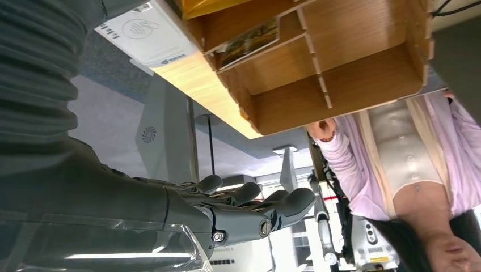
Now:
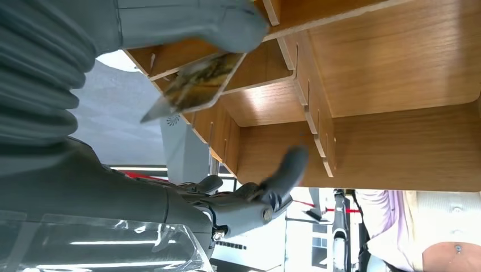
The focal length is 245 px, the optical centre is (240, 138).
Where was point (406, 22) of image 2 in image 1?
out of view
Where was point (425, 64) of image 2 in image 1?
[372, 22]
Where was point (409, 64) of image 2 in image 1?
[364, 23]
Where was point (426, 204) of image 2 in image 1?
[387, 158]
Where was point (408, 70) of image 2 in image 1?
[364, 28]
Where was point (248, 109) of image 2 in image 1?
[259, 77]
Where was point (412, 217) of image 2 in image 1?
[379, 171]
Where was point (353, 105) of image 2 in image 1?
[333, 59]
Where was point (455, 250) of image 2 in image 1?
[415, 190]
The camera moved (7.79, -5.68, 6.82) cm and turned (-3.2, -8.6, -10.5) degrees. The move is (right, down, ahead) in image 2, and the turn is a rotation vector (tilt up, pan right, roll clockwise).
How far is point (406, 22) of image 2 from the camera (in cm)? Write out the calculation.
Match in image 1: out of view, so can't triangulate
Depth ≈ 13.4 cm
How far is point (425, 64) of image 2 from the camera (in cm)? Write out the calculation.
Match in image 1: (372, 22)
Lens distortion: small
Corrected for the turn = (372, 22) rotated by (3.2, 8.6, 10.5) degrees = (453, 24)
Disparity in y = 24 - 64 = -40 px
Pixels from centre = 24 - 138 = -114 px
Depth = (focal length × move down - pixels from centre × move ahead) / disparity = (245 × (-5.68) - (-114) × 6.82) / (-40) = (-1391.6 - (-777.48)) / (-40) = -614.12 / (-40) = 15.4 cm
